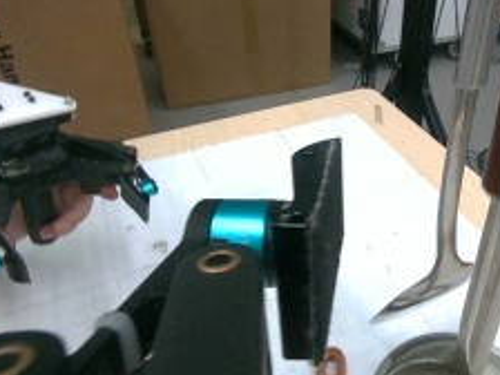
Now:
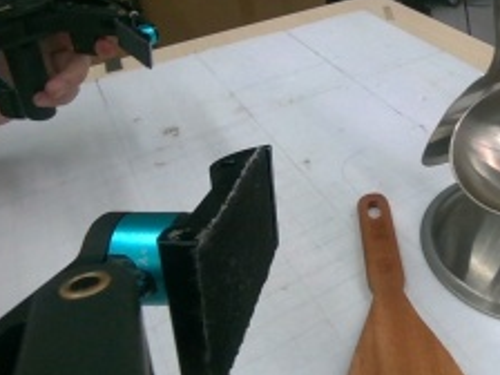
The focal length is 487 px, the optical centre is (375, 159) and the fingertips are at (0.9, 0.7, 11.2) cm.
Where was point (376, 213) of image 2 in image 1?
[332, 369]
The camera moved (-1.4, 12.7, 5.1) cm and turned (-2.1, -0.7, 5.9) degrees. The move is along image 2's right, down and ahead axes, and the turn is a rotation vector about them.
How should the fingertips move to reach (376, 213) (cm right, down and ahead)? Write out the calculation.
Same point in image 1: (332, 369)
Lens distortion: small
With the camera's turn undone = (332, 369) rotated by (2.1, 0.7, -5.9) degrees = (359, 351)
Shift in y = 351 − 213 = 138 px
Pixels from centre = 351 − 159 = 192 px
Depth = (focal length × move down − pixels from centre × move ahead) ÷ shift = (487 × 12.7 − 192 × 5.1) ÷ 138 = (6184.9 − 979.2) ÷ 138 = 5205.7 ÷ 138 = 37.7 cm
Right of the camera = (x − centre x) × depth ÷ focal length = (376 − 375) × 37.7 ÷ 487 = 0.1 cm
Down from the camera = (y − centre y) × depth ÷ focal length = (213 − 159) × 37.7 ÷ 487 = 4.2 cm
Offset = (right, down, depth) − fingertips = (0.1, 4.2, 37.7) − (0.9, 0.7, 11.2) = (-0.8, 3.5, 26.5) cm
If I closed now, would that point be between the fingertips? no
